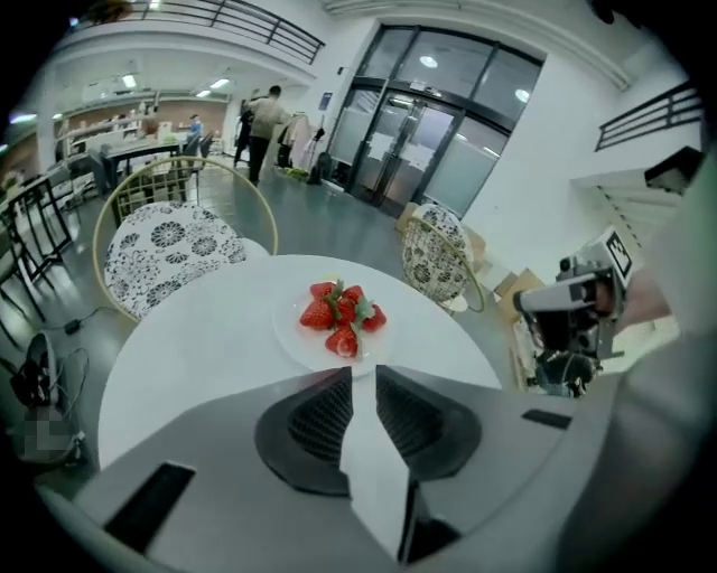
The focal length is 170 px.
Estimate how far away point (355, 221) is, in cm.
261.9
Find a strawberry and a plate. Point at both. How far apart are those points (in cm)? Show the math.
Strawberry: pixel (342, 343), depth ≈ 16.8 cm
Plate: pixel (299, 340), depth ≈ 16.4 cm
Offset across the image ≈ 4.4 cm
Depth offset = 16.8 - 16.4 = 0.4 cm
Distance = √(offset across the image² + depth offset²) = √(4.4² + 0.4²) = 4.4 cm
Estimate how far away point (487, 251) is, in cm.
247.3
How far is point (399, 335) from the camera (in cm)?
23.0
